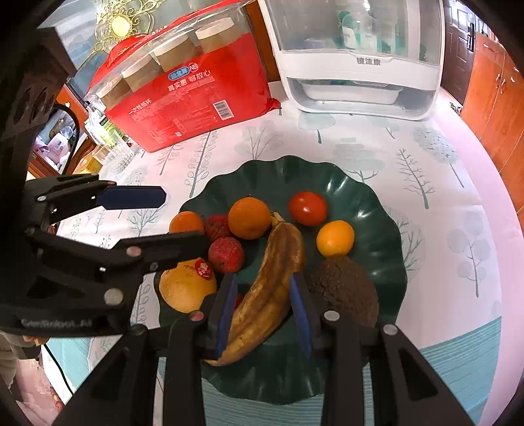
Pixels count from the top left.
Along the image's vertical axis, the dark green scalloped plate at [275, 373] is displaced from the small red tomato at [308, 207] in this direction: down.
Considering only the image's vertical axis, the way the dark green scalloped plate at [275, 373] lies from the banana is down.
